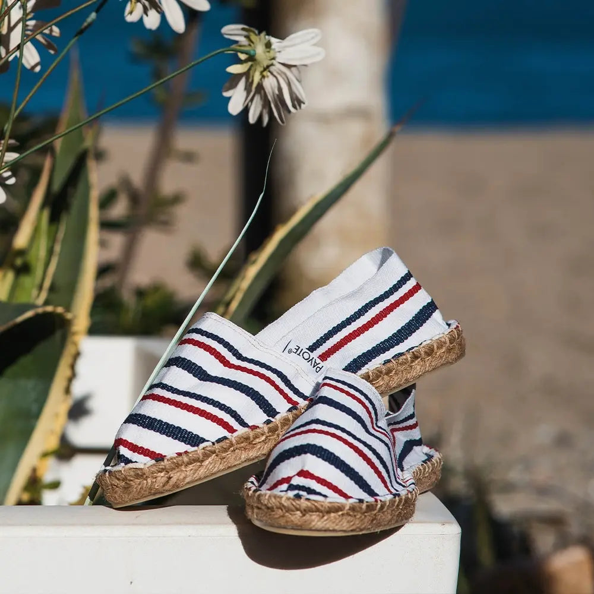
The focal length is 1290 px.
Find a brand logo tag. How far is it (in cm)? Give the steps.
Position in the image: (304, 357)
Edge pixels: (286, 345), (323, 370)
Size in the image = √((323 − 286)² + (370 − 345)²) = 45 px
True size ≈ 2.7 cm
Depth = focal length × true size ÷ size in the image = 1290 × 2.7 ÷ 45 = 77.4 cm
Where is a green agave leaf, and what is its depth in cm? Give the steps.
Position in the image: (290, 239)
Edge pixels: (220, 314), (407, 114)
Size in the image = √((407 − 220)² + (314 − 114)²) = 274 px
True size ≈ 21.6 cm
Depth = focal length × true size ÷ size in the image = 1290 × 21.6 ÷ 274 = 101.7 cm
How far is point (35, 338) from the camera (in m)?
0.954
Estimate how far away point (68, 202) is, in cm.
113.8
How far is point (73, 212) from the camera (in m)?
1.096
